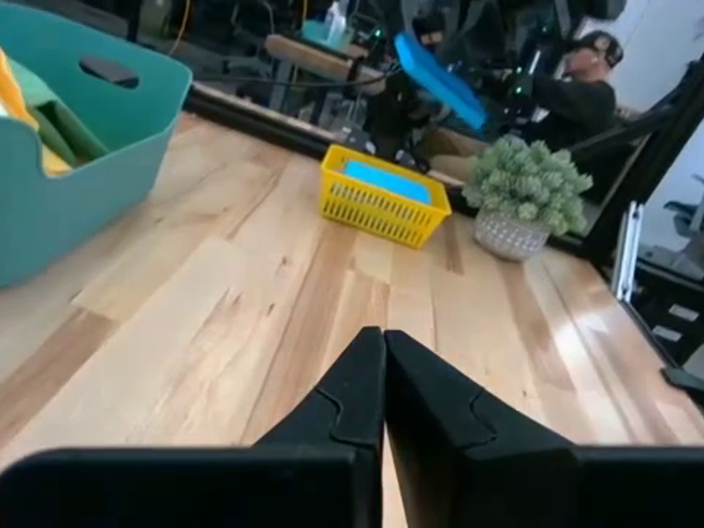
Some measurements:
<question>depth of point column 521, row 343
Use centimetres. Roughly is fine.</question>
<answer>47 centimetres</answer>
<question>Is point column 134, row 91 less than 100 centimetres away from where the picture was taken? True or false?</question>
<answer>true</answer>
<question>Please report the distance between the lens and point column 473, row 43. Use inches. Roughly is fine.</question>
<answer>20 inches</answer>
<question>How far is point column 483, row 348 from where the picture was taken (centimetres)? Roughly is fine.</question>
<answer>44 centimetres</answer>
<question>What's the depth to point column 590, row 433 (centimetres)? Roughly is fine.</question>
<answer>38 centimetres</answer>
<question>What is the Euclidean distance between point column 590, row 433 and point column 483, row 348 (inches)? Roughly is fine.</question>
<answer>4 inches</answer>
